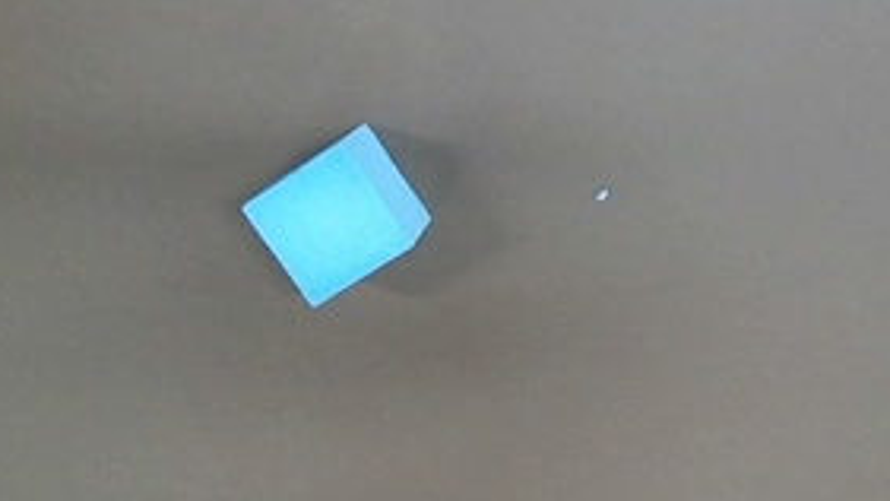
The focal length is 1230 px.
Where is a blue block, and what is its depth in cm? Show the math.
Pixel: (334, 220)
Edges: (279, 260), (399, 177)
Size in the image = sqrt((399 - 279)**2 + (260 - 177)**2) = 146 px
Physical size ~ 6.9 cm
Distance = focal length * physical size / size in the image = 1230 * 6.9 / 146 = 58.1 cm
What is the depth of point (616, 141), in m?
0.632
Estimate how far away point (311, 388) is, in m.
0.662
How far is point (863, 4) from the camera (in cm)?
61.7
